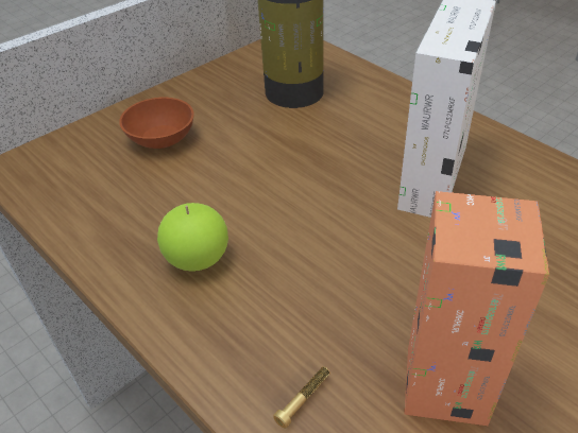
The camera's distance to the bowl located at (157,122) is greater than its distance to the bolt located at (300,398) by 32.5 cm.
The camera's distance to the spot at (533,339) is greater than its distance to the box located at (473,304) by 16.6 cm.
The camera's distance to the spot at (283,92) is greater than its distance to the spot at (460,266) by 48.0 cm.
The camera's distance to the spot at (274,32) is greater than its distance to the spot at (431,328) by 37.2 cm.
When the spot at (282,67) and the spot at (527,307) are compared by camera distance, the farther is the spot at (282,67).
